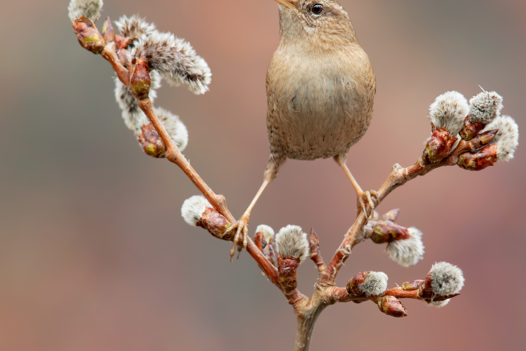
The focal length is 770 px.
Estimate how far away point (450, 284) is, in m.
0.220
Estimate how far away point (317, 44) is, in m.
0.301
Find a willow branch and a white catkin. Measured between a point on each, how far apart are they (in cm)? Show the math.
Willow branch: pixel (186, 166), depth ≈ 26.0 cm
White catkin: pixel (174, 61), depth ≈ 26.2 cm
Offset in the image plane ≈ 3.6 cm
Depth offset = 26.2 − 26.0 = 0.2 cm
Straight-line distance = √(offset in the image plane² + depth offset²) = √(3.6² + 0.2²) = 3.6 cm
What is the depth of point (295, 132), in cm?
29.5
